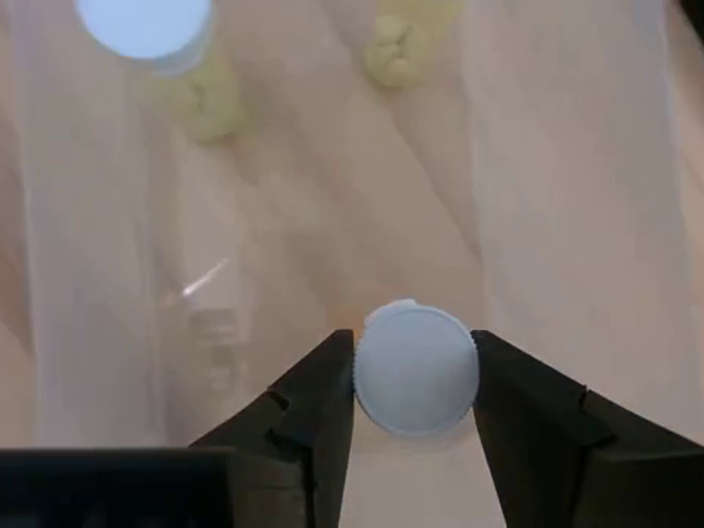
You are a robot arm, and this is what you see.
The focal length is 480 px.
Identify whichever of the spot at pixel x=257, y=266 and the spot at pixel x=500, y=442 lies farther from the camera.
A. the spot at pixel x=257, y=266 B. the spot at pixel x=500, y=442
A

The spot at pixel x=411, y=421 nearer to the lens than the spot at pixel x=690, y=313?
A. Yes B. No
A

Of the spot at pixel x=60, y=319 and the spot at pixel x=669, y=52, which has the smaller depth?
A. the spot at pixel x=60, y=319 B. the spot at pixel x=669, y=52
A

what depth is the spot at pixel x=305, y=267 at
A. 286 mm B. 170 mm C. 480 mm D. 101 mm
B

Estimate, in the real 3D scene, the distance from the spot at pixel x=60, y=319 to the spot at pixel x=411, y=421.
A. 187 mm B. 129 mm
B

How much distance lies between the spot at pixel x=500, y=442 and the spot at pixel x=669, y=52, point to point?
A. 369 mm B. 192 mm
B

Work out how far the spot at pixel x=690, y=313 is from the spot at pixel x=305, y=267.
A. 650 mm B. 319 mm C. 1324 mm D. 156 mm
D

